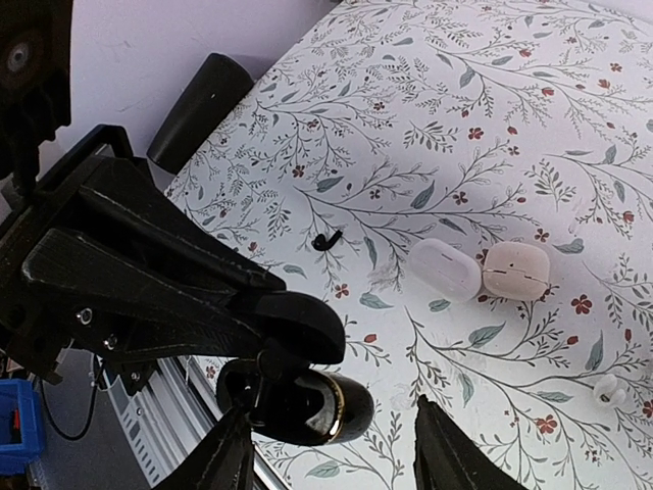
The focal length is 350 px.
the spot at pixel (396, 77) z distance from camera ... 41 centimeters
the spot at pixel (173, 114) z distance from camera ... 51 centimeters
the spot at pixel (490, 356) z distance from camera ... 24 centimeters
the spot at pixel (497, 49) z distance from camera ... 36 centimeters
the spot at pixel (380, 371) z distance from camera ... 27 centimeters
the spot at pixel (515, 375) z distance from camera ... 22 centimeters
